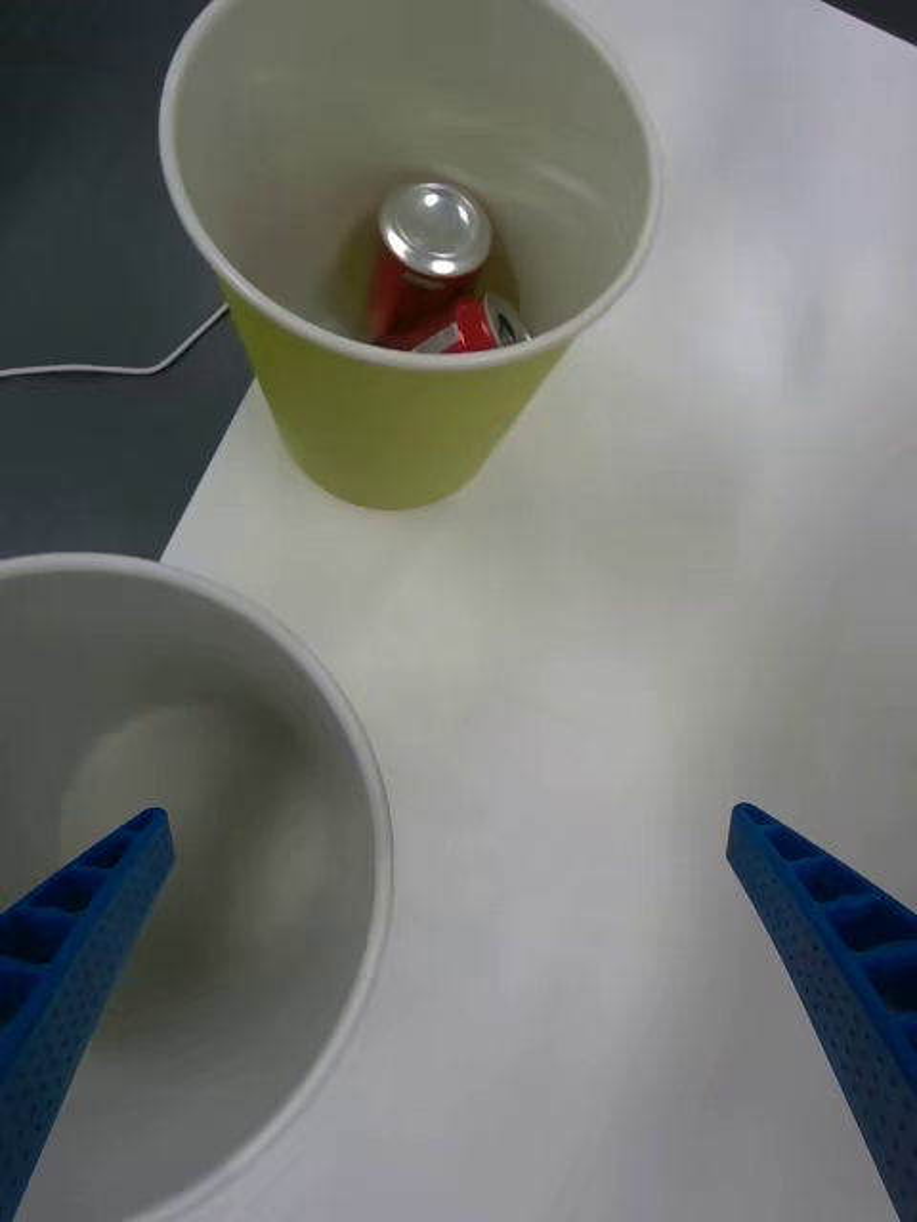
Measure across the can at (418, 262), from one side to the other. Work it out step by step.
Actual size ≈ 5.6 cm
Edges: (377, 257), (477, 270)
Size in the image = sqrt((477 - 377)^2 + (270 - 257)^2) = 101 px
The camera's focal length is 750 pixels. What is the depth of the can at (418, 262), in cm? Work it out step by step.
Depth = focal length * actual size / size in the image = 750 * 5.6 / 101 = 41.6 cm
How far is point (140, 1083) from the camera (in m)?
0.30
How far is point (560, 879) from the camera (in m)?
0.48
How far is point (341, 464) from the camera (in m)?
0.44
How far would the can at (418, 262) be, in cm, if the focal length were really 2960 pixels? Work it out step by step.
Depth = focal length * actual size / size in the image = 2960 * 5.6 / 101 = 164.1 cm
